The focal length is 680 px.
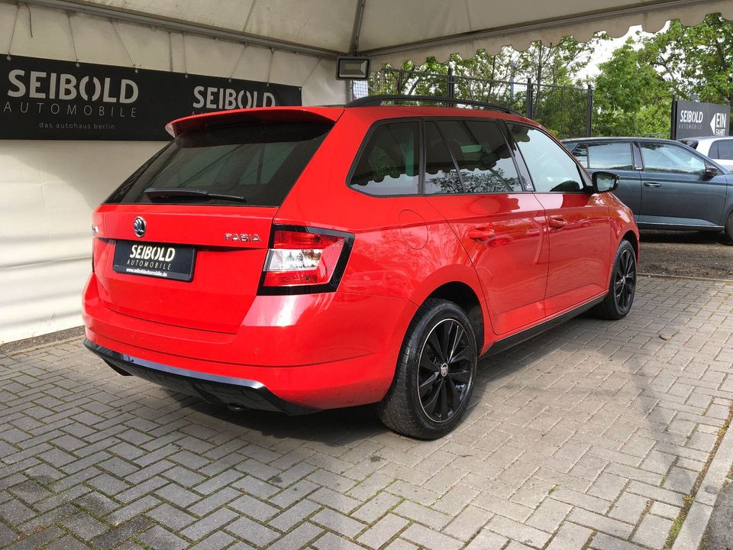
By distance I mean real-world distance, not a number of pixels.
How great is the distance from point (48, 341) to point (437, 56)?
208 inches

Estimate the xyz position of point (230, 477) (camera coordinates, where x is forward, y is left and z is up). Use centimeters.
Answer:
(328, 65, -97)

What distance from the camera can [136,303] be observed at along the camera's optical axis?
11.0 feet

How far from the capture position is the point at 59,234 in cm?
601

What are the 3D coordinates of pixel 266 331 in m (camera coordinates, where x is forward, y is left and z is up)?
(2.92, 0.43, -0.24)

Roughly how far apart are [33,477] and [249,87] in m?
5.15

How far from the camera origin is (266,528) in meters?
2.82

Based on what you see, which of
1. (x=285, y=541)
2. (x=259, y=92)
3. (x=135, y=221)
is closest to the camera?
(x=285, y=541)

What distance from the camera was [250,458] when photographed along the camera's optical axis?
3488mm

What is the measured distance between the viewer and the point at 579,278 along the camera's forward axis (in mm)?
5109

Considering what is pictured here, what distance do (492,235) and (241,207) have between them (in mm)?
1575

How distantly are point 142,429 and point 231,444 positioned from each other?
60cm

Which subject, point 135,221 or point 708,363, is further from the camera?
point 708,363

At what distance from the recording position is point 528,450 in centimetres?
353

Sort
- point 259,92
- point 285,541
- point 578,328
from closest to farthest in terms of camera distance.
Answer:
1. point 285,541
2. point 578,328
3. point 259,92

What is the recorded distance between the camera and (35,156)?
579 centimetres

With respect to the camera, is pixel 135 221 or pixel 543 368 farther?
pixel 543 368

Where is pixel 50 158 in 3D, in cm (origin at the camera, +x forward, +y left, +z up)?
(590, 273, 101)

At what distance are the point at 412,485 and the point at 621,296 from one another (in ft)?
12.1

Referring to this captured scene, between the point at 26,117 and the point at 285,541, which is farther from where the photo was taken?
the point at 26,117

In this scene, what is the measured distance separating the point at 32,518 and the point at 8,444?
0.95 m

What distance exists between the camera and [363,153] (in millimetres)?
3396

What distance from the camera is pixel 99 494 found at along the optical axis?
3127 mm
